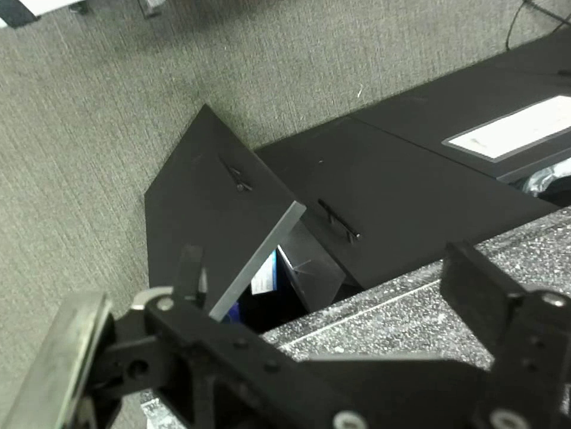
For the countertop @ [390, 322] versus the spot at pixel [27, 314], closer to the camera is the countertop @ [390, 322].
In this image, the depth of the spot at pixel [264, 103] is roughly 1.28 m.
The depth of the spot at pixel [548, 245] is 0.62 m.
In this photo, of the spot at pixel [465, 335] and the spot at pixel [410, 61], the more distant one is the spot at pixel [410, 61].
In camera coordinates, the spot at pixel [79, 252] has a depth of 1.27 m.
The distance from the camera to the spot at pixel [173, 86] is 1.18 m.
